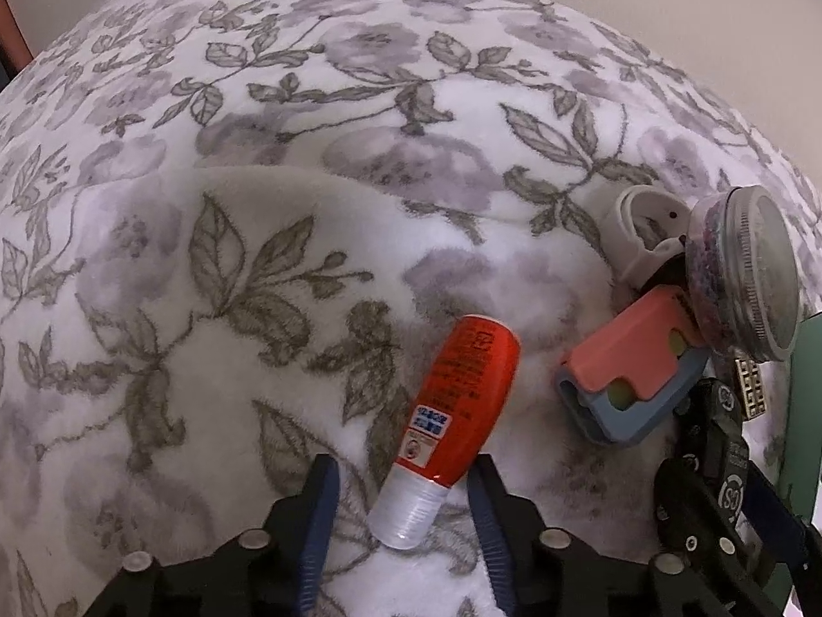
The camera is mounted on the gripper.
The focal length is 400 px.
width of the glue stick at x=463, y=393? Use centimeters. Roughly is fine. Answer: 2
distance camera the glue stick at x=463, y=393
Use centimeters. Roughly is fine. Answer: 11
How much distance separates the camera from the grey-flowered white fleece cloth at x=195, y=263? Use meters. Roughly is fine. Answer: 0.14
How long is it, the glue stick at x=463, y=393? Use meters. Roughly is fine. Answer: 0.08
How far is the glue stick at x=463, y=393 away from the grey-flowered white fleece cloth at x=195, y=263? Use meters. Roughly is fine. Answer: 0.12
